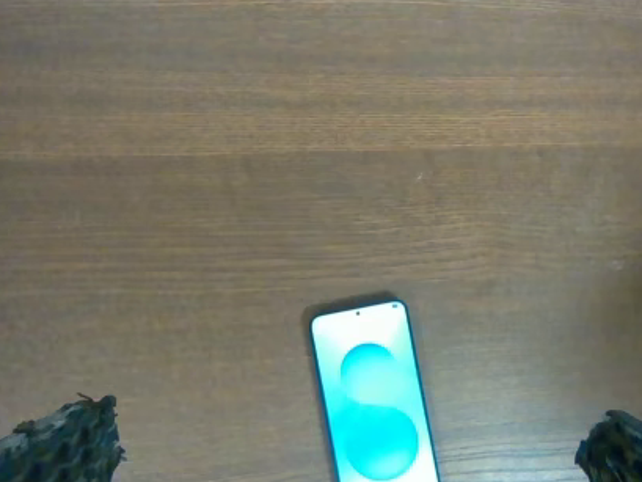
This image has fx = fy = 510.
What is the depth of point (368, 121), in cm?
40.8
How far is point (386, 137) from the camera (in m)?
0.409
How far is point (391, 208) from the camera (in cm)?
40.5
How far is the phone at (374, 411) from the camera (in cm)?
38.1
